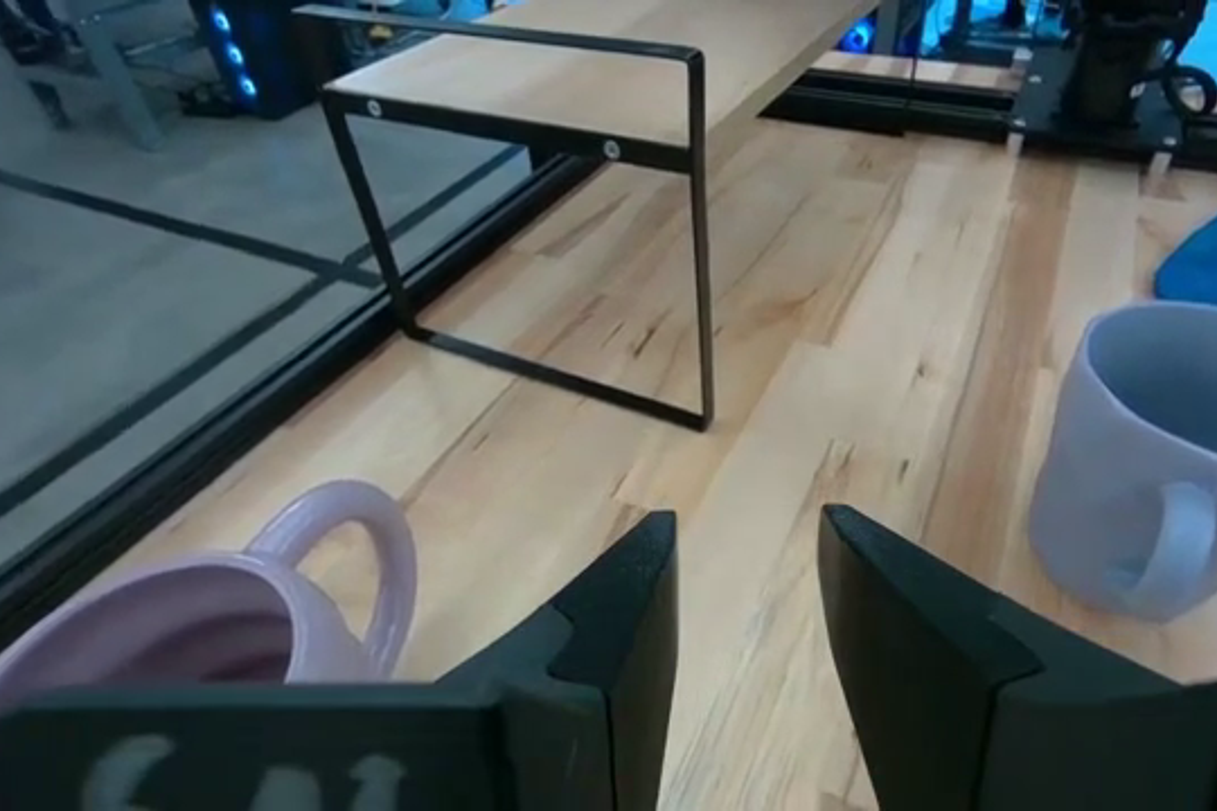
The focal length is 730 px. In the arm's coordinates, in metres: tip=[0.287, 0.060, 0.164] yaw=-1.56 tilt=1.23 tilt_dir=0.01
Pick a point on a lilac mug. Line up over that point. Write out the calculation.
Lilac mug: pixel (163, 654)
Spot straight below the gripper: below the picture
Gap right in the picture ≈ -0.153 m
Gap up in the picture ≈ 0.040 m
Picture right, in the arm's axes = (cos(yaw), sin(yaw)) = (cos(-1.56), sin(-1.56)) = (0.011, -1.000)
Picture up, in the arm's axes = (-sin(yaw), cos(yaw)) = (1.000, 0.011)
Move = gap right × picture right + gap up × picture up = -0.153 × (0.011, -1.000) + 0.040 × (1.000, 0.011) = (0.038, 0.153) m
Target = tip + move = (0.287, 0.060) + (0.038, 0.153) = (0.325, 0.213) m
Distance to move = √(0.038² + 0.153²) = 0.158 m
Already lined up (within 0.02 m)? 0.158 ≥ 0.02, so no
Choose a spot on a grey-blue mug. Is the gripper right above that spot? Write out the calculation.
Grey-blue mug: pixel (1186, 451)
Spot straight below the gripper: below the picture
Gap right in the picture ≈ 0.145 m
Gap up in the picture ≈ 0.091 m
Picture right, in the arm's axes = (cos(yaw), sin(yaw)) = (cos(-1.56), sin(-1.56)) = (0.011, -1.000)
Picture up, in the arm's axes = (-sin(yaw), cos(yaw)) = (1.000, 0.011)
Move = gap right × picture right + gap up × picture up = 0.145 × (0.011, -1.000) + 0.091 × (1.000, 0.011) = (0.093, -0.144) m
Target = tip + move = (0.287, 0.060) + (0.093, -0.144) = (0.380, -0.084) m
Distance to move = √(0.093² + (-0.144)²) = 0.171 m
Lined up (within 0.02 m)? 0.171 ≥ 0.02, so no
